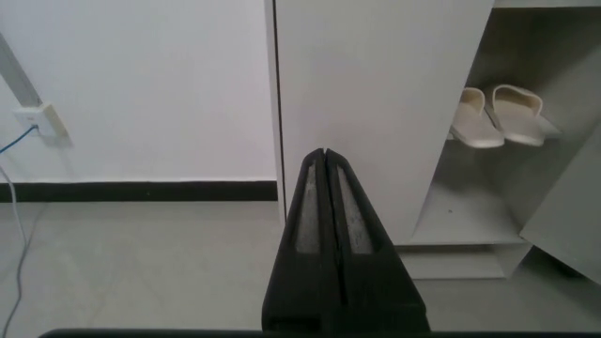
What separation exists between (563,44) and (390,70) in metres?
0.424

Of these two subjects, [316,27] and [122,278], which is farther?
[122,278]

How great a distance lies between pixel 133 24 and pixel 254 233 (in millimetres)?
595

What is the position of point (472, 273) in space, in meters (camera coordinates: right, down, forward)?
(0.445, 0.258, 0.779)

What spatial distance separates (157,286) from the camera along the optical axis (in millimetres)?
780

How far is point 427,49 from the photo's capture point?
1.328ft

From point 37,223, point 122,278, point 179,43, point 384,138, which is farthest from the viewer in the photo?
point 37,223

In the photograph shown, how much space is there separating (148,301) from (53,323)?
19.9 centimetres

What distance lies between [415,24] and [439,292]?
648 millimetres

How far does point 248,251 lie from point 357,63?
61.2 centimetres

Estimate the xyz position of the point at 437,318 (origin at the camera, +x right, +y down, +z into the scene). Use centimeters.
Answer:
(32.3, 34.1, 71.2)

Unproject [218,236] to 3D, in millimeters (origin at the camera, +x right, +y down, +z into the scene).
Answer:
(-233, 182, 888)

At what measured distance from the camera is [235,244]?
34.23 inches

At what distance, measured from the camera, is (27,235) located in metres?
0.904

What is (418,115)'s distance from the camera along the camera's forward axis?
0.470m

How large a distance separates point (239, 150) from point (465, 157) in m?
0.645

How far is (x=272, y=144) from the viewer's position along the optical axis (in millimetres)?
846

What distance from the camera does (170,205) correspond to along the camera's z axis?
978mm

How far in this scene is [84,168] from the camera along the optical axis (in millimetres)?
912

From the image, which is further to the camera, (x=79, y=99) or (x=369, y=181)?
(x=79, y=99)

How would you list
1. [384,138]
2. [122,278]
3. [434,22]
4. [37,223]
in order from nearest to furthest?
[434,22]
[384,138]
[122,278]
[37,223]

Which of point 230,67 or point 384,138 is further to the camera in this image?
point 230,67

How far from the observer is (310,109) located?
0.456 meters
